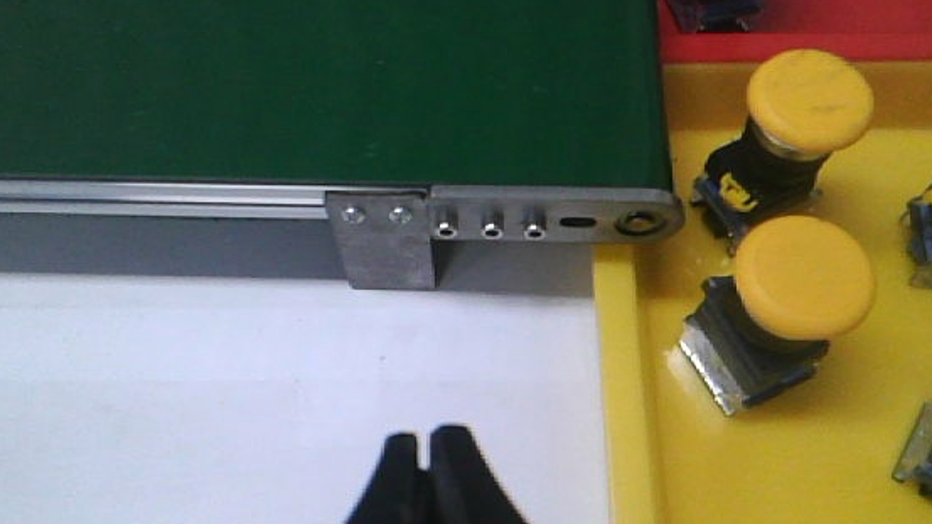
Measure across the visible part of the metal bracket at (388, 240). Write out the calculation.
Physical span ≈ 3.3 cm
Opposite edges: (337, 240), (430, 240)
Span in the image = 430 - 337 = 93 px
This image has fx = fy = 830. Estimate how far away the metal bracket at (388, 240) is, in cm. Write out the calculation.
Depth = focal length · physical span / span in the image = 830 · 3.3 / 93 = 29.5 cm
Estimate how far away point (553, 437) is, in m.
0.298
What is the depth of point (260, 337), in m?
0.321
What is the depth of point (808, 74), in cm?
26.5
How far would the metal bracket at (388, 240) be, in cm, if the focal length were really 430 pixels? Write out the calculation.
Depth = focal length · physical span / span in the image = 430 · 3.3 / 93 = 15.3 cm
